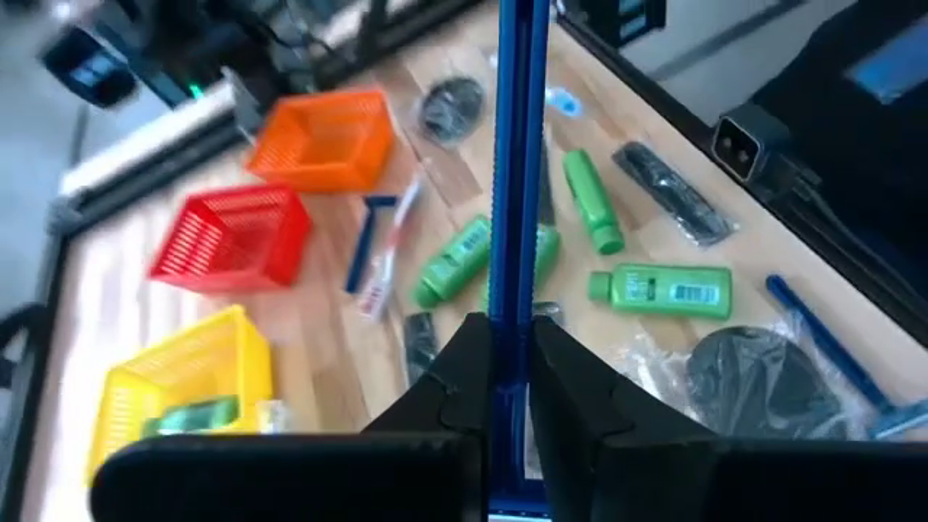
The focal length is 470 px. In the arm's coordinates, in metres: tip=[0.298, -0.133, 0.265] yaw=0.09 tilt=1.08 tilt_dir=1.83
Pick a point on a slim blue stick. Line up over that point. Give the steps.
Slim blue stick: pixel (505, 173)
Where the gripper would land: (510, 347)
Offset right in the picture: about 0.009 m
Offset up in the picture: about 0.017 m
Picture right, in the arm's axes = (cos(yaw), sin(yaw)) = (cos(0.09), sin(0.09)) = (0.996, 0.090)
Picture up, in the arm's axes = (-sin(yaw), cos(yaw)) = (-0.090, 0.996)
Move = offset right * picture right + offset up * picture up = 0.009 * (0.996, 0.090) + 0.017 * (-0.090, 0.996) = (0.007, 0.018) m
Goal = tip + move = (0.298, -0.133) + (0.007, 0.018) = (0.305, -0.115) m
Distance to move = sqrt(0.007^2 + 0.018^2) = 0.019 m
Lined up before the move (within 0.02 m)? 0.019 < 0.02, so yes
